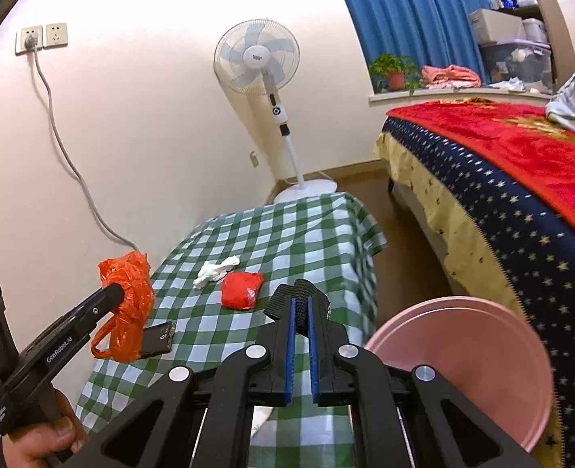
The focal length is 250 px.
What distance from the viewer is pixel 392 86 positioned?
1432 mm

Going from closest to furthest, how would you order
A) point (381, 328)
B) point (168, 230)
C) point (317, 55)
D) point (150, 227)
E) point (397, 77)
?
1. point (381, 328)
2. point (150, 227)
3. point (168, 230)
4. point (317, 55)
5. point (397, 77)

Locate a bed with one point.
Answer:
(523, 189)

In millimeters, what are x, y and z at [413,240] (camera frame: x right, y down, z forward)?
(507, 23, 914)

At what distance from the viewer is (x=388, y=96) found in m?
1.291

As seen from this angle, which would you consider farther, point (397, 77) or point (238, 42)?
point (397, 77)

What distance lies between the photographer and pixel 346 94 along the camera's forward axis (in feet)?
4.354

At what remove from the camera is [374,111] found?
1.359 metres

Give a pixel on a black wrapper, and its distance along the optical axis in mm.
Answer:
(160, 338), 354 mm

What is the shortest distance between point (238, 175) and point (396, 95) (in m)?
1.087

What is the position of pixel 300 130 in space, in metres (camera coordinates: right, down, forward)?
(0.075, -0.659, 1.480)

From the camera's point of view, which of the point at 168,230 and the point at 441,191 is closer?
the point at 441,191

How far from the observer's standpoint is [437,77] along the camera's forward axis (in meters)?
1.210

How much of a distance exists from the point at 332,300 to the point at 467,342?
0.213 m

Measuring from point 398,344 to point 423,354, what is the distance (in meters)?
0.066

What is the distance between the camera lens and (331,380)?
0.067m

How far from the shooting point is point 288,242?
0.493m

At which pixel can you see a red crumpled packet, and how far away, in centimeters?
(241, 290), 37.7 centimeters

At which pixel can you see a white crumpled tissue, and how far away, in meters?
[214, 272], 0.463 meters

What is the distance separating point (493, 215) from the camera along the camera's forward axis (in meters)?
0.268

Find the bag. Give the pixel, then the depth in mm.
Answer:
[127, 302], 182 mm

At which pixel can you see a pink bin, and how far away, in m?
(462, 363), 0.270 m

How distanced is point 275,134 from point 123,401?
1.569m
